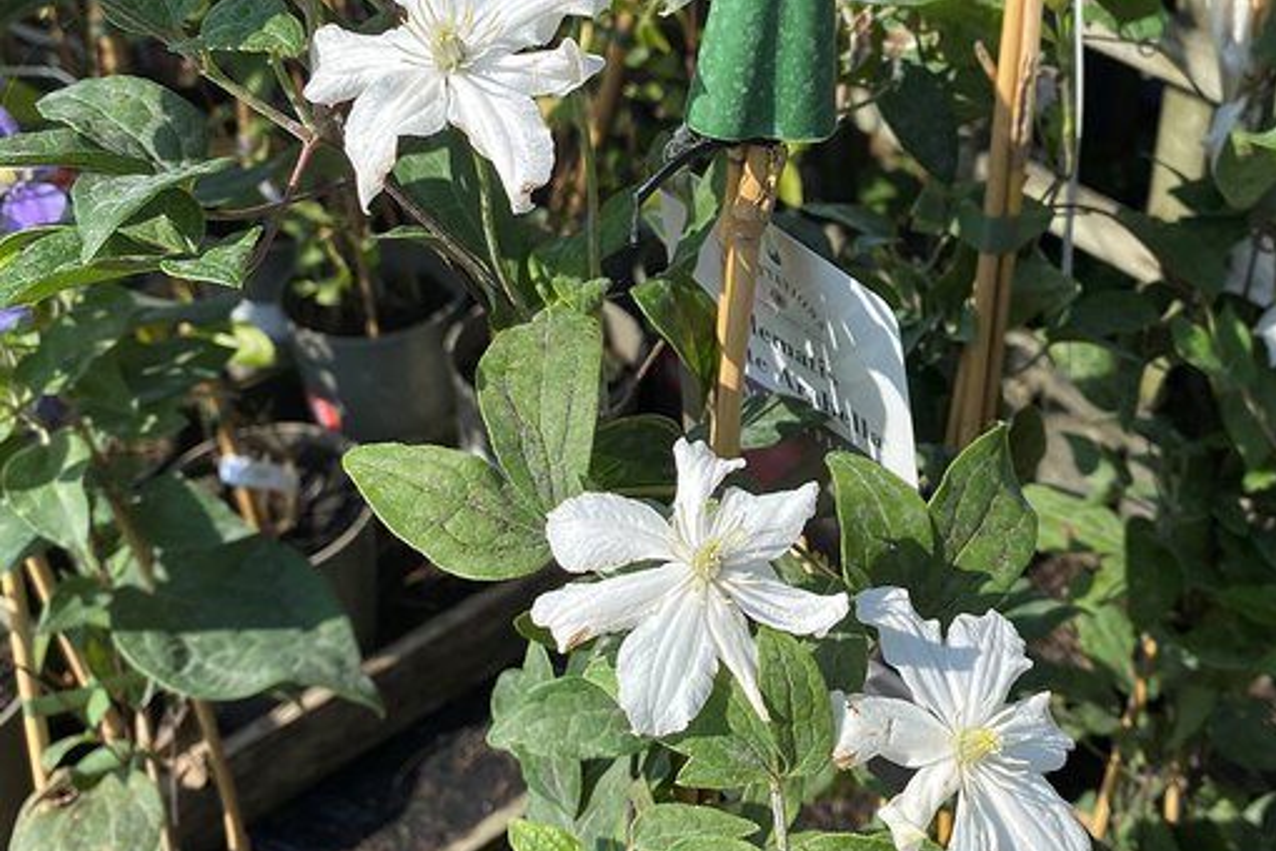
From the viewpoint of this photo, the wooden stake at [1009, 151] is 970 mm away.
